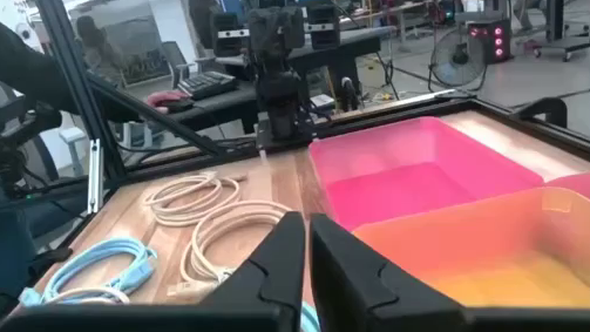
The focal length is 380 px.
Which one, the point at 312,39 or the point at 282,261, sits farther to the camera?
the point at 312,39

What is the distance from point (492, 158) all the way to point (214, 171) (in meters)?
0.438

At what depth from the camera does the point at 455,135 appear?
0.506 metres

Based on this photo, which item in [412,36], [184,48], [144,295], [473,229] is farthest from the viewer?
[412,36]

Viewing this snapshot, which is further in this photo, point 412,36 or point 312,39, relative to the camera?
point 412,36

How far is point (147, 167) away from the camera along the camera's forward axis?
2.675 ft

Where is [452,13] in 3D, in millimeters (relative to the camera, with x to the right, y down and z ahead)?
(2041, -1992, 5067)

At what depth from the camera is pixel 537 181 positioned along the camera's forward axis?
357 millimetres

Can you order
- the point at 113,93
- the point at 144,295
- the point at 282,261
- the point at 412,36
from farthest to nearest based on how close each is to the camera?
the point at 412,36 → the point at 113,93 → the point at 144,295 → the point at 282,261

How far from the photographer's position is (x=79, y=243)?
0.564m

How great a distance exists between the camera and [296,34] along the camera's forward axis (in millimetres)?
544

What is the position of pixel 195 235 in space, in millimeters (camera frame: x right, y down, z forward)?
(-128, 88, 480)

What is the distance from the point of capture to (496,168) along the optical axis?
420 millimetres

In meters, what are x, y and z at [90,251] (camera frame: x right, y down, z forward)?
(-0.281, 0.118, 0.504)

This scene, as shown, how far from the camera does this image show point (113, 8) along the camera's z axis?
438.4cm

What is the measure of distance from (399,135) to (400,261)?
0.278 meters

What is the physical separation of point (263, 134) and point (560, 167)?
1.671 ft

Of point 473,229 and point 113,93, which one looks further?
point 113,93

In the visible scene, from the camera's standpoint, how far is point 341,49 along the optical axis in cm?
115.5

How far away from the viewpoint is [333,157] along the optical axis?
58.3 cm

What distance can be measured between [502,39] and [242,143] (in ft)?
16.124

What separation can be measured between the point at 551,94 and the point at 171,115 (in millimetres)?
3562

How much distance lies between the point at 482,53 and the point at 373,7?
60.24 inches
